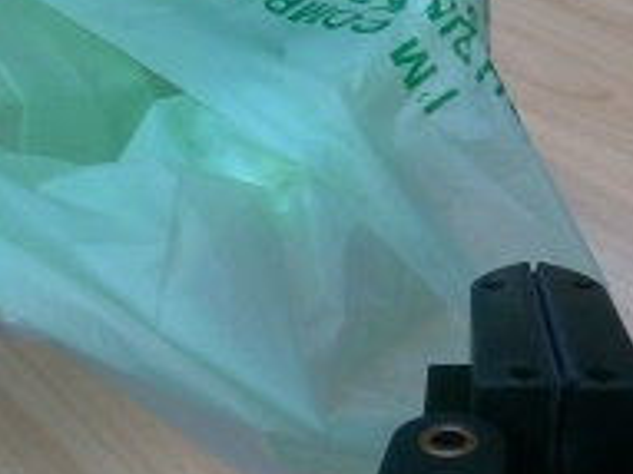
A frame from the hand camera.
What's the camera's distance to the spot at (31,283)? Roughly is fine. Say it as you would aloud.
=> one hundred forty-five millimetres
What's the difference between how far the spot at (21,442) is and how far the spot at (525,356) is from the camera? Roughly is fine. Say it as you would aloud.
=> two hundred eighteen millimetres
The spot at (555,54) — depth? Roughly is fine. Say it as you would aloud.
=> three hundred fifty-three millimetres
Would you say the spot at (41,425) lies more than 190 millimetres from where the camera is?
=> yes
